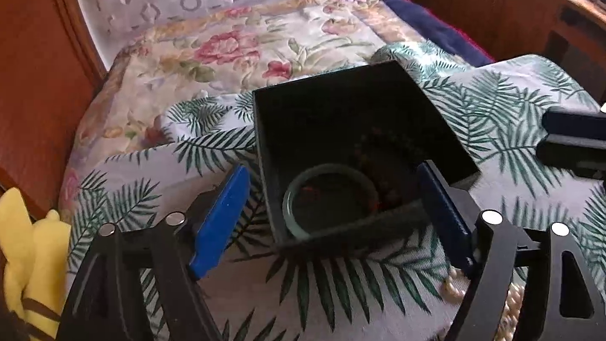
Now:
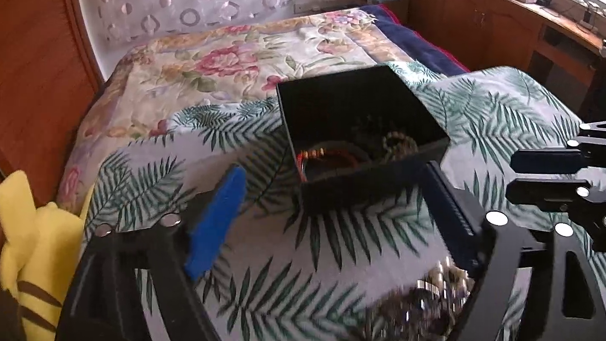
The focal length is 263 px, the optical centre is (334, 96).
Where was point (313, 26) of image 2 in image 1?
[318, 5]
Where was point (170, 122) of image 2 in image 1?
[164, 119]
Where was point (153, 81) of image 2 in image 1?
[150, 73]
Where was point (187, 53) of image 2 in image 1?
[186, 41]
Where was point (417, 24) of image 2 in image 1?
[427, 1]
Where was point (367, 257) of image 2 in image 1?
[365, 315]
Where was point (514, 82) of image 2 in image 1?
[543, 74]
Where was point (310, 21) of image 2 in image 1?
[314, 0]
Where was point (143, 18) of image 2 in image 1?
[143, 6]
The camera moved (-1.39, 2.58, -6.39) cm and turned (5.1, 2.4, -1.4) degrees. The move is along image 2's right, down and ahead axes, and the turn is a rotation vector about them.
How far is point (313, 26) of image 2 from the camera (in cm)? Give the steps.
In image 1: (318, 5)
Lens distortion: small
With the camera's turn undone = (318, 5) rotated by (-5.1, -2.4, 1.4) degrees = (309, 30)
Parallax in x = 309 − 313 = -4 px, too small to triangulate
Estimated depth ≈ 128.7 cm
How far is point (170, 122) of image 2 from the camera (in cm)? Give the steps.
In image 1: (164, 119)
Lens distortion: too large to triangulate
Estimated depth ≈ 59.8 cm
